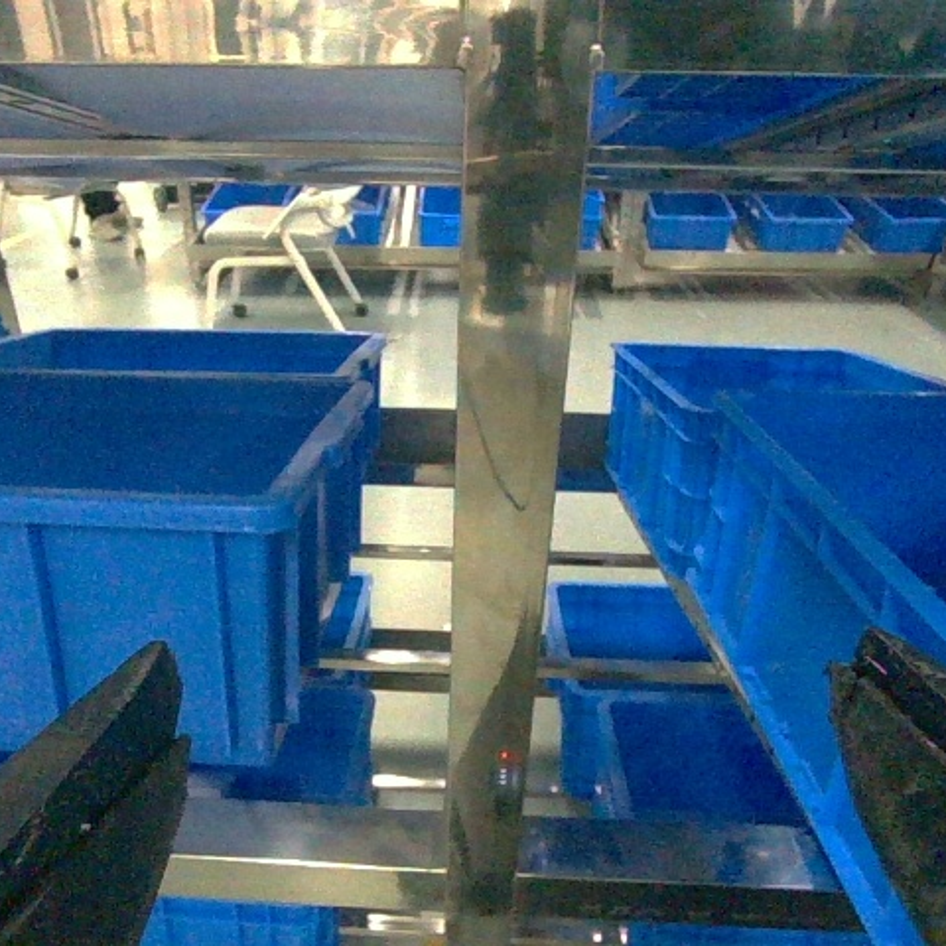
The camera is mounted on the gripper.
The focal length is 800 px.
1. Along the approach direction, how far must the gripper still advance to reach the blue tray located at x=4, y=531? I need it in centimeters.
26.8
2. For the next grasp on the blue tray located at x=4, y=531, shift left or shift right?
left
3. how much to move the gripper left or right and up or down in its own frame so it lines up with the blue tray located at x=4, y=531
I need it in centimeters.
23.5 to the left; 15.7 down
